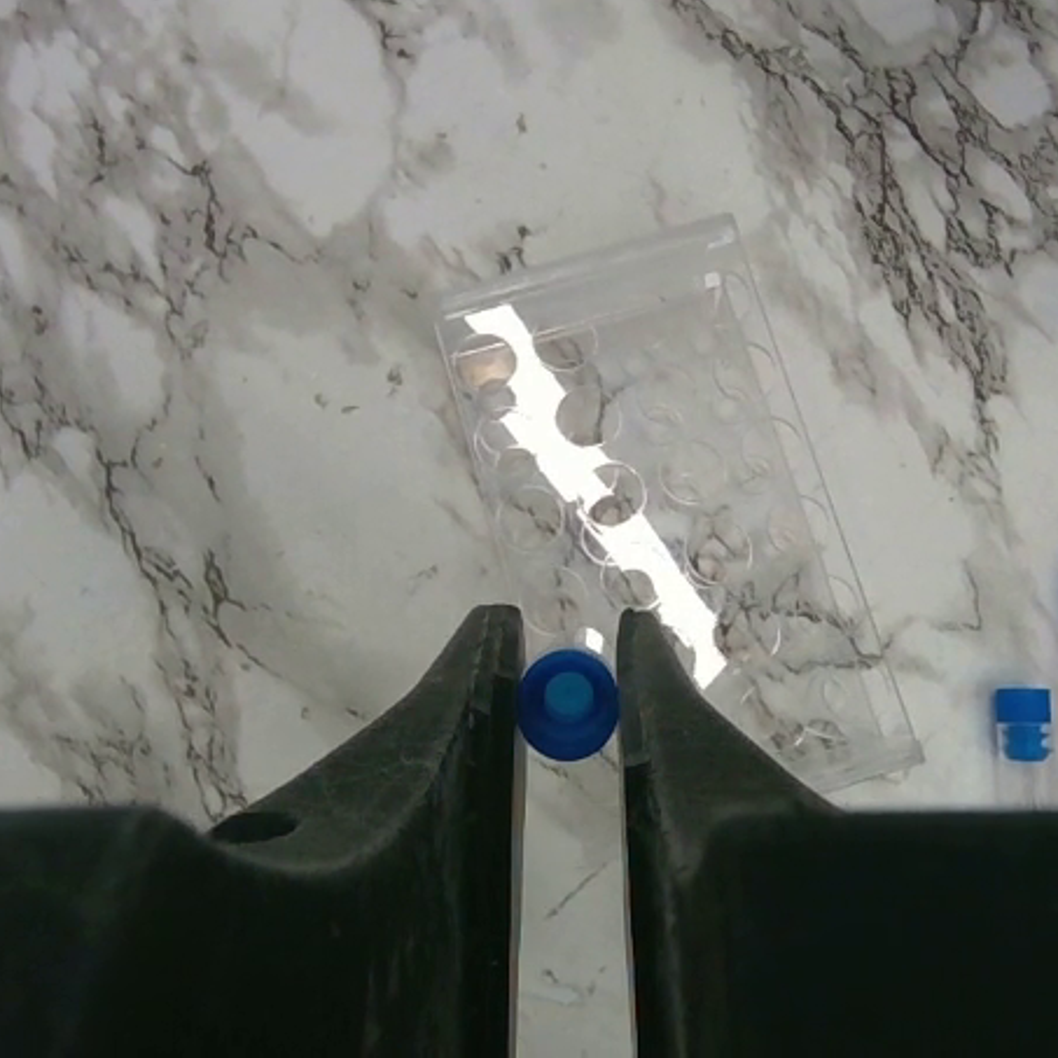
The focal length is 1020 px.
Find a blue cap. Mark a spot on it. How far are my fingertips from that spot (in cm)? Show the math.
Where the fingertips would meet: at (572, 632), depth ~ 14.9 cm
Blue cap: at (564, 683), depth ~ 12.2 cm
Ahead = object depth - fingertip depth = 12.2 - 14.9 = -2.7 cm
Right of the fingertips ~ 0.0 cm
Down from the fingertips ~ 0.3 cm
Distance = sqrt(ahead**2 + right**2 + down**2) = sqrt((-2.7)**2 + 0.0**2 + 0.3**2) = 2.7 cm
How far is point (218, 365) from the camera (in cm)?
26.7
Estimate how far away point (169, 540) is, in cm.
25.7
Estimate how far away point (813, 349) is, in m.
0.270
